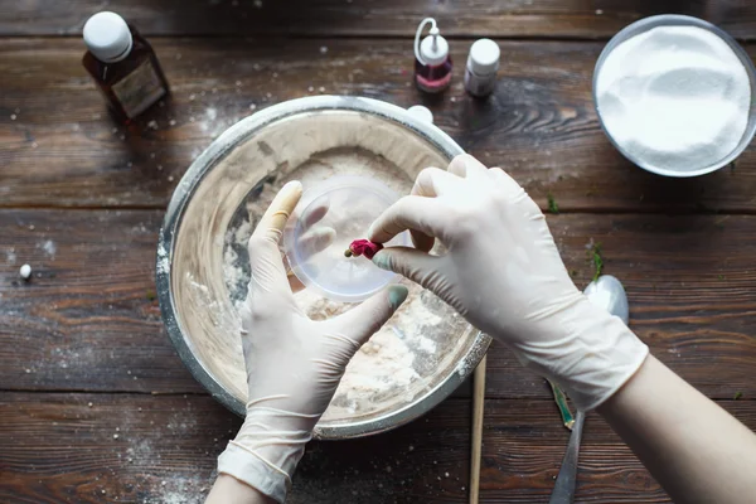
Give the depth of the metal mixing bowl at (247, 182) relative to the camera. 744mm
Guess how far pixel (553, 140) is from the lens. 779mm
What is the true 3D distance from the round plastic mold at (337, 232) to the white latex glove at (508, 276)? 152mm
Which is closer: the white latex glove at (508, 276), the small white bottle at (481, 68)? the white latex glove
how far is it the dropper bottle with pink cap at (431, 59) to the metal mixing bowl at (247, 182) 166mm
What distance is pixel (534, 411) from the camera at? 744mm
